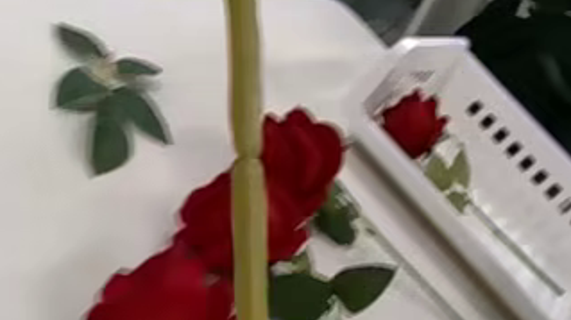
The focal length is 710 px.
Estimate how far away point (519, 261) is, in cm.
84.8
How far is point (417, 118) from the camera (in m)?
0.782
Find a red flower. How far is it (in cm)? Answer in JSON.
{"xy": [417, 120], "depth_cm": 78.2}
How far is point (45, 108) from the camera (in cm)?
47.9
